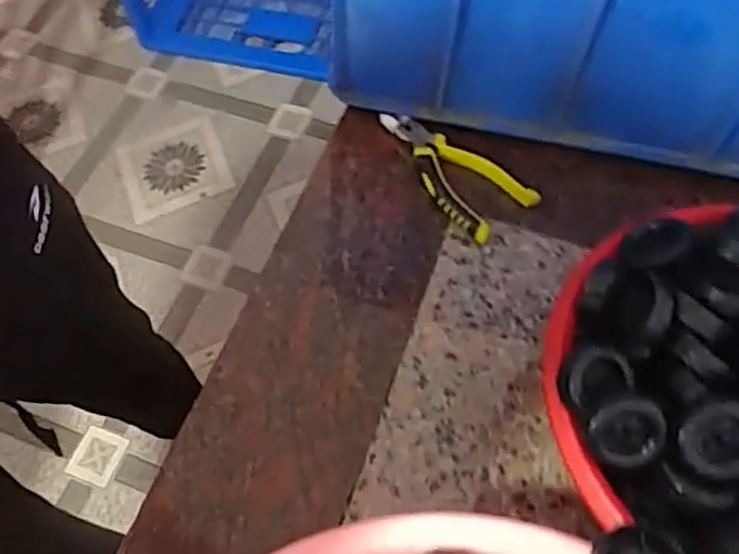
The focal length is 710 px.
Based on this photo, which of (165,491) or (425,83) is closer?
(165,491)

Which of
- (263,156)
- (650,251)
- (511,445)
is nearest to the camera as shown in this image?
(650,251)

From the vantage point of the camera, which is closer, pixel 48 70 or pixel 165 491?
pixel 165 491

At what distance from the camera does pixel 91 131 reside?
1580 mm

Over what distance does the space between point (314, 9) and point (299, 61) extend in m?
0.199

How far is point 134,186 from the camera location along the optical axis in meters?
1.475

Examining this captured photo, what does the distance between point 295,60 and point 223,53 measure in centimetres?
17.3

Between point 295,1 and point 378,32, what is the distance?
1.268 metres

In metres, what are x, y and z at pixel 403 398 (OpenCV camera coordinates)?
(0.026, 0.095, 0.560)

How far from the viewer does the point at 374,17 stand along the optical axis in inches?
25.13

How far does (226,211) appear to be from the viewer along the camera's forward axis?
1.449 m

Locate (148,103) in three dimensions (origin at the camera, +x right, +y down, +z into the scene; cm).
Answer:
(-50.3, -39.4, 159.8)

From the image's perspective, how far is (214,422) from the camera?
0.541 meters

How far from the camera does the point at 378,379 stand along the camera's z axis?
567 millimetres

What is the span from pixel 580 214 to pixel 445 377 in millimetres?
219

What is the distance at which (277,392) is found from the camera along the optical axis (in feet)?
1.831

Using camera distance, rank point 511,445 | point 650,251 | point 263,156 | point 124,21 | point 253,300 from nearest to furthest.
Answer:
point 650,251 → point 511,445 → point 253,300 → point 263,156 → point 124,21

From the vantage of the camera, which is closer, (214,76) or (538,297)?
(538,297)

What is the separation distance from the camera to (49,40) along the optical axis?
1699 millimetres

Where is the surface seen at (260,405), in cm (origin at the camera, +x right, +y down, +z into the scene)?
(-8.5, 10.0, 55.2)

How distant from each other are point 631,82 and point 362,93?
9.50 inches

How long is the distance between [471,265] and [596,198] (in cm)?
14.4

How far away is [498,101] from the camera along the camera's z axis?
66.2 cm
